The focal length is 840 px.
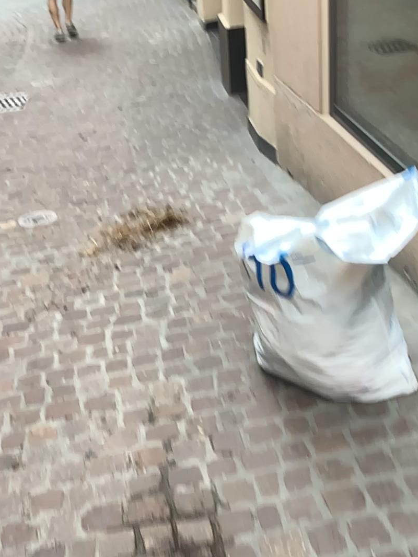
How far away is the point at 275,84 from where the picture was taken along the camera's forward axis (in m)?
4.03

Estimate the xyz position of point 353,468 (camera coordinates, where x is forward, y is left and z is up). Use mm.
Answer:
(2284, -388, -511)

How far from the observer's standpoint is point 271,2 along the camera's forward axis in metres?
3.80

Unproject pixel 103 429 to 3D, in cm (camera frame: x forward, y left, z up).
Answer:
(259, 33, -47)

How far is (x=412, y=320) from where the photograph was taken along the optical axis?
285 centimetres

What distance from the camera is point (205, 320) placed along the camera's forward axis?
3147mm

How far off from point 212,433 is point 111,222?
197cm

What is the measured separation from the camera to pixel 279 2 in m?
3.74

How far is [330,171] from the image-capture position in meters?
3.78

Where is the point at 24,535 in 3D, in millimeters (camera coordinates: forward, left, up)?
(2193, 484, -676)

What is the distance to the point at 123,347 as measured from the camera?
3037 mm

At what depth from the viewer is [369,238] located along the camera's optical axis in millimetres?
2121

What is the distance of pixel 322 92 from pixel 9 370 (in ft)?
6.16

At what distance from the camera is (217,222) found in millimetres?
4072
